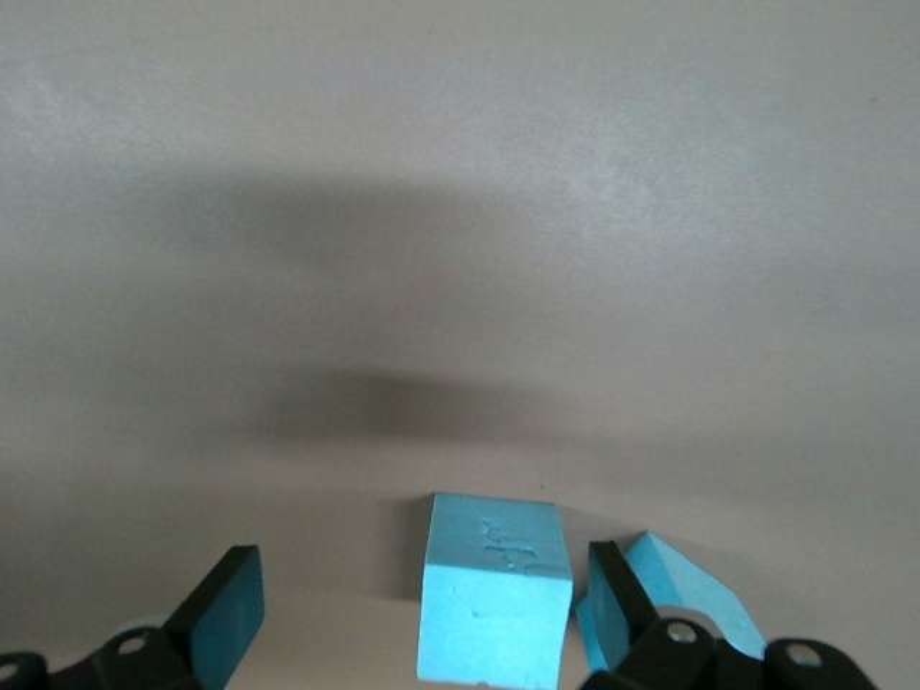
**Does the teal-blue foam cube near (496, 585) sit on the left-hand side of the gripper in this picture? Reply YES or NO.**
NO

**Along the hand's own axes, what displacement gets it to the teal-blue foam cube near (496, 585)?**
right 2.5 centimeters, down 4.6 centimeters, forward 6.0 centimeters

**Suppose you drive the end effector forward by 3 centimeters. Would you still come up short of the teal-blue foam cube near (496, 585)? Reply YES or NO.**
YES

